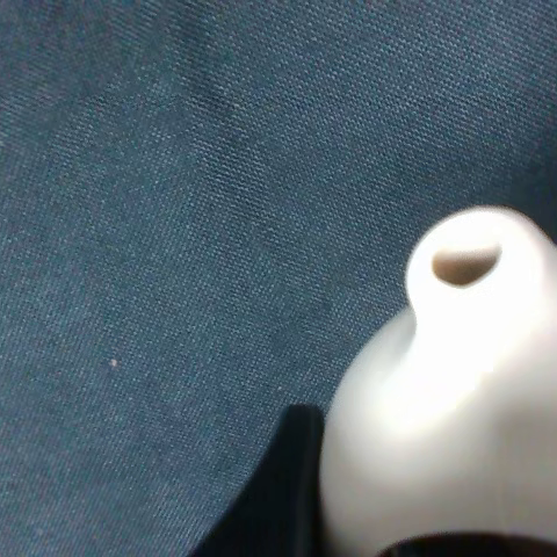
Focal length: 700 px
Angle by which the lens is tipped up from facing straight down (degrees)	22 degrees
